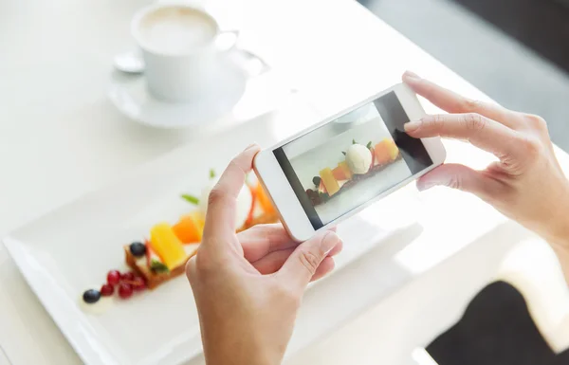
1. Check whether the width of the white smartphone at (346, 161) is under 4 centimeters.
Nope
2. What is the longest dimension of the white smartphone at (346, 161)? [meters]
About 0.129 meters
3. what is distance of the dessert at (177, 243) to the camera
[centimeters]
About 67.1 centimeters
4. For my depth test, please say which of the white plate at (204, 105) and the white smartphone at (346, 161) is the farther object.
The white plate
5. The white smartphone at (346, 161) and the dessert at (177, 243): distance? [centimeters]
About 14.8 centimeters
